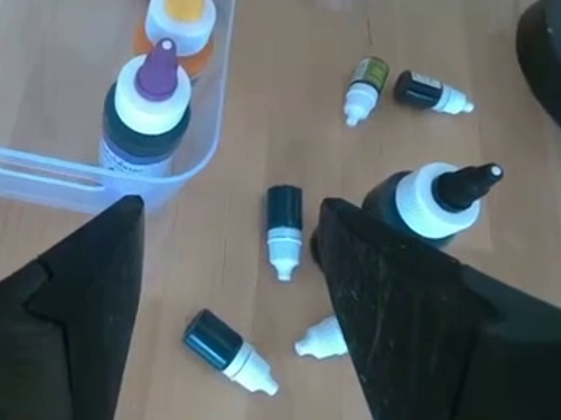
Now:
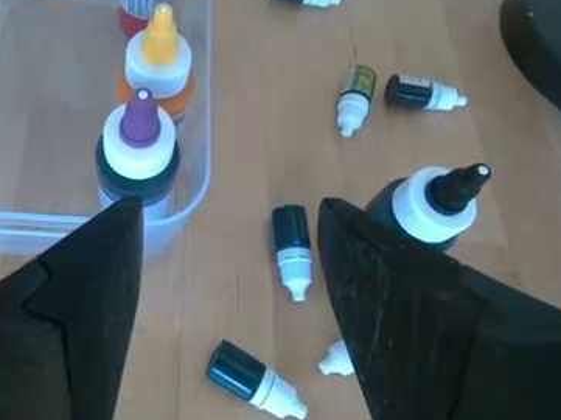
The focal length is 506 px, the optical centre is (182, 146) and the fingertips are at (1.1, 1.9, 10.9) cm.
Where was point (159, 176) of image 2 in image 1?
[167, 134]
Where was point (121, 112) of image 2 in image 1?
[139, 62]
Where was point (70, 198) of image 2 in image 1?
[71, 144]
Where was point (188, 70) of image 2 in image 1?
[210, 31]
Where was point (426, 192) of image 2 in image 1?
[433, 186]
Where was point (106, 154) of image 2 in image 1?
[116, 104]
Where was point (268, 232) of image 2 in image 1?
[261, 209]
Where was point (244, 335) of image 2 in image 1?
[225, 306]
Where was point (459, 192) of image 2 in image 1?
[467, 189]
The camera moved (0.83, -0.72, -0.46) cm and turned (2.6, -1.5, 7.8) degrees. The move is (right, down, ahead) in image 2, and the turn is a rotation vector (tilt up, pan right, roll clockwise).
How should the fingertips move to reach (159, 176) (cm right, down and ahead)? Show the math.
In image 1: (167, 134)
Lens distortion: small
With the camera's turn undone = (167, 134) rotated by (-2.6, 1.5, -7.8) degrees = (180, 158)
Parallax in x = 180 - 159 = 21 px
Pixels from centre = 180 - 182 = -2 px
Depth = (focal length * move right - pixels from centre * move ahead) / parallax = (506 * 0.83 - (-2) * (-0.46)) / 21 = (419.98 - 0.92) / 21 = 419.06 / 21 = 20.0 cm
Right of the camera = (x - centre x) * depth / focal length = (159 - 182) * 20.0 / 506 = -0.9 cm
Down from the camera = (y - centre y) * depth / focal length = (176 - 146) * 20.0 / 506 = 1.2 cm
From the fingertips = (right, down, depth) - fingertips = (-0.9, 1.2, 20.0) - (1.1, 1.9, 10.9) = (-2.0, -0.7, 9.1) cm
Is that point where the fingertips would close? no
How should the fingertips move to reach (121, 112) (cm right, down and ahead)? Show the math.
In image 1: (139, 62)
Lens distortion: small
With the camera's turn undone = (139, 62) rotated by (-2.6, 1.5, -7.8) degrees = (143, 91)
Parallax in x = 143 - 121 = 22 px
Pixels from centre = 143 - 182 = -39 px
Depth = (focal length * move right - pixels from centre * move ahead) / parallax = (506 * 0.83 - (-39) * (-0.46)) / 22 = (419.98 - 17.94) / 22 = 402.04 / 22 = 18.3 cm
Right of the camera = (x - centre x) * depth / focal length = (121 - 182) * 18.3 / 506 = -2.2 cm
Down from the camera = (y - centre y) * depth / focal length = (112 - 146) * 18.3 / 506 = -1.2 cm
From the fingertips = (right, down, depth) - fingertips = (-2.2, -1.2, 18.3) - (1.1, 1.9, 10.9) = (-3.3, -3.1, 7.4) cm
Is that point where the fingertips would close? no
